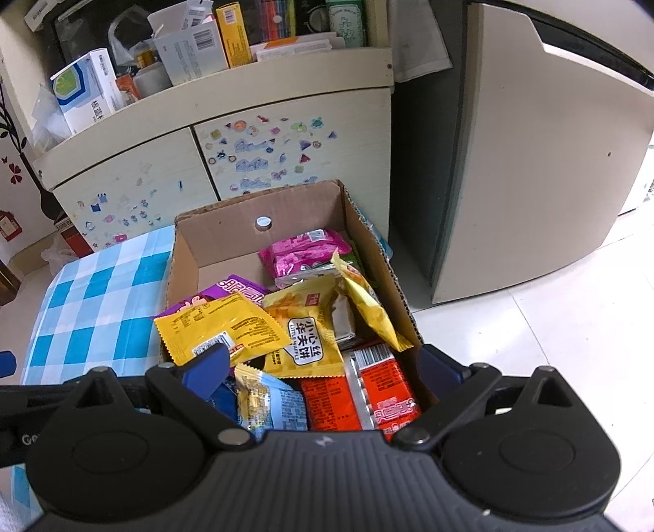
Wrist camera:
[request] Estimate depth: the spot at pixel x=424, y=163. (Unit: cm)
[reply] About 47.7 cm.
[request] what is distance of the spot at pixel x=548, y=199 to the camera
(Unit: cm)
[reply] The spot at pixel x=548, y=199 sits about 40.1 cm away.
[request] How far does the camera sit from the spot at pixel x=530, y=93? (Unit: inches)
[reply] The depth is 10.1 in.
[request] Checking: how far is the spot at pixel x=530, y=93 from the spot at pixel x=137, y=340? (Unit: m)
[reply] About 0.556 m.
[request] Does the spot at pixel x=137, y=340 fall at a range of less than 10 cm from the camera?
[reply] No.
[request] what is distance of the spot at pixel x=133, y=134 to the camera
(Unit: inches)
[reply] That's 12.2 in.
